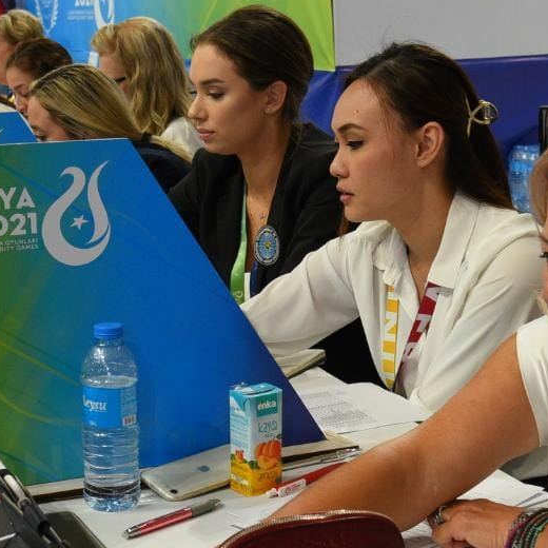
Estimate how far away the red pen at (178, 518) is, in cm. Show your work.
Opposite edges: (123, 535), (220, 501)
Real size across the line of sight ≈ 12.2 cm
Size in the image = √((220 - 123)² + (535 - 501)²) = 103 px
Focal length ≈ 1320 px
Depth = focal length · real size / size in the image = 1320 · 12.2 / 103 = 156.3 cm
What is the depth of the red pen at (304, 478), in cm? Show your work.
Opposite edges: (268, 494), (347, 463)
Real size across the line of sight ≈ 10.7 cm
Size in the image = √((347 - 268)² + (494 - 463)²) = 85 px
Depth = focal length · real size / size in the image = 1320 · 10.7 / 85 = 166.2 cm
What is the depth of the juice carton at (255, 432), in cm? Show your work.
Opposite edges: (255, 383), (255, 495)
Real size across the line of sight ≈ 14.1 cm
Size in the image = 495 - 383 = 112 px
Depth = focal length · real size / size in the image = 1320 · 14.1 / 112 = 166.2 cm
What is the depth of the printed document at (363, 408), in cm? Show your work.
Opposite edges: (310, 414), (421, 408)
Real size across the line of sight ≈ 17.4 cm
Size in the image = √((421 - 310)² + (414 - 408)²) = 111 px
Depth = focal length · real size / size in the image = 1320 · 17.4 / 111 = 206.9 cm
